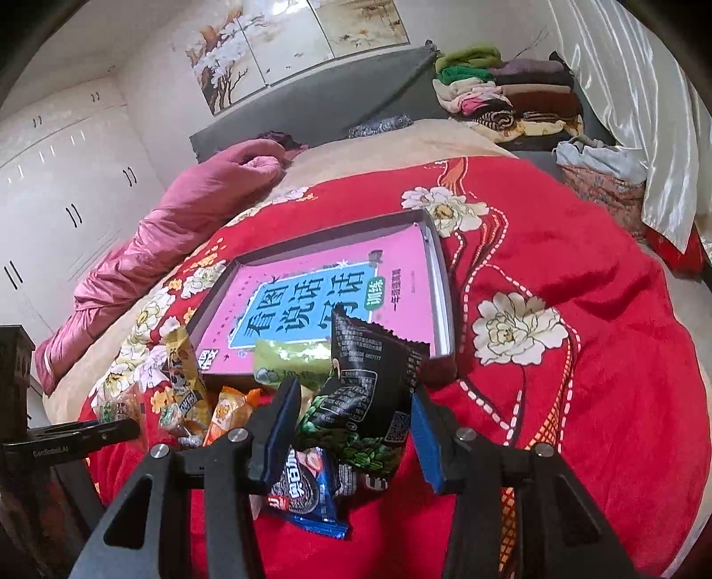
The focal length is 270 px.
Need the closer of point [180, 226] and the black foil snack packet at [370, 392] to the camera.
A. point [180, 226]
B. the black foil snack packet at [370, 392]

B.

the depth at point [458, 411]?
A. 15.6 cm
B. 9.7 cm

A.

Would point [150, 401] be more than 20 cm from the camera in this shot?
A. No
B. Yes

B.

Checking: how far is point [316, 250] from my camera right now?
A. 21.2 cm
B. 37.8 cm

B.

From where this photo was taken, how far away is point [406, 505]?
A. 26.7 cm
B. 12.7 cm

B.

